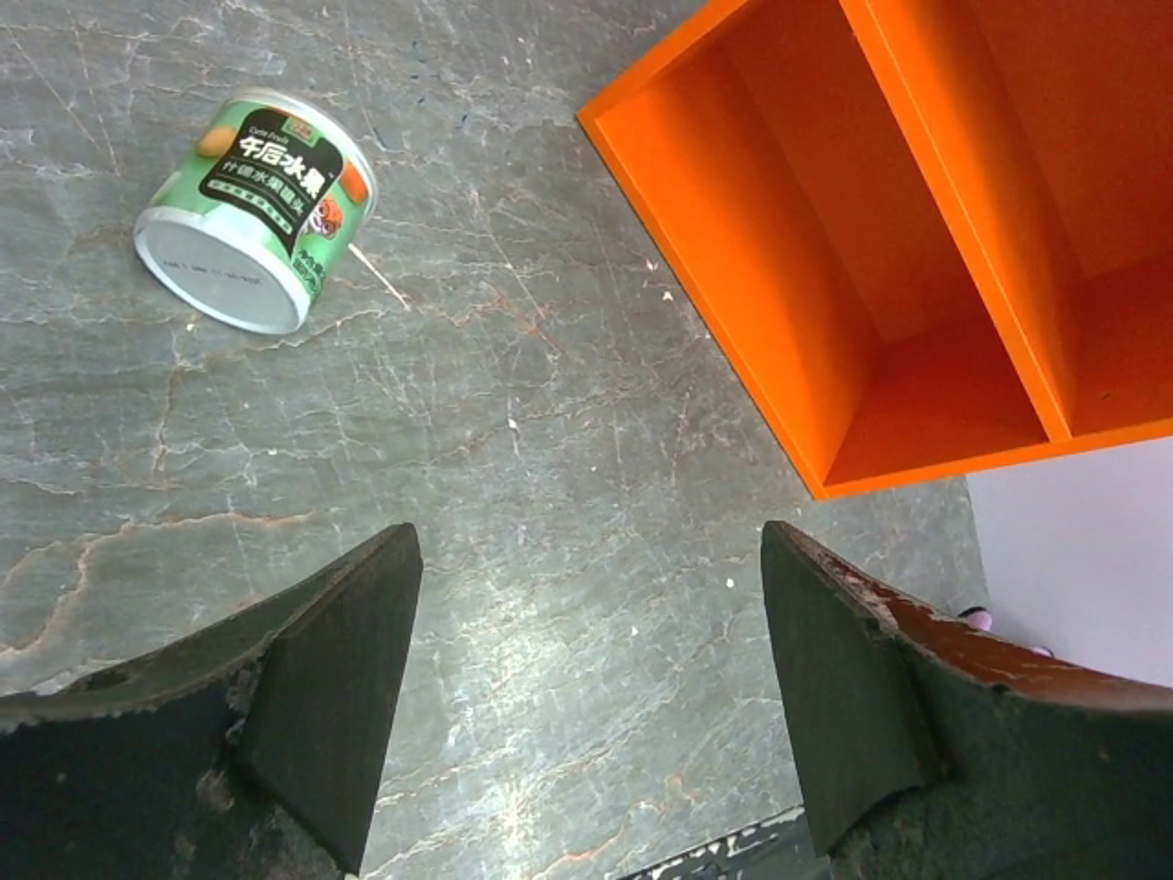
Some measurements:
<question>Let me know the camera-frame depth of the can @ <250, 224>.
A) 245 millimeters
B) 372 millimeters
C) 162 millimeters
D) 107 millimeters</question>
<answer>A</answer>
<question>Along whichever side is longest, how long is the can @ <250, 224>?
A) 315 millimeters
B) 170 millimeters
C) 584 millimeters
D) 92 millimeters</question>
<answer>D</answer>
